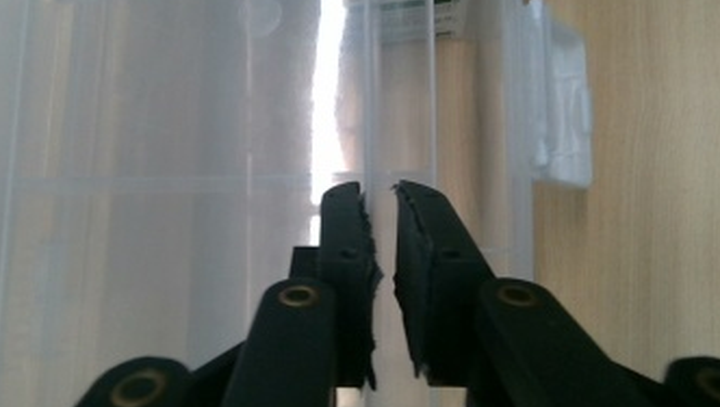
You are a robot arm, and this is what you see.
How do point (289, 135) and point (59, 308) compare, which is closer to the camera? Answer: point (289, 135)
What's the range from the camera to point (491, 70)? Give it in m. Roughly is fine. Digits only. Answer: 0.27
If I'm looking through this camera, how far away is point (120, 243)? Give it in m. Roughly is fine. Digits only. Answer: 0.27
Is point (230, 405) set back farther from the camera than point (577, 150)? Answer: no
Give me the depth of point (285, 120). Give it in m. Roughly is fine. Digits only. Answer: 0.23
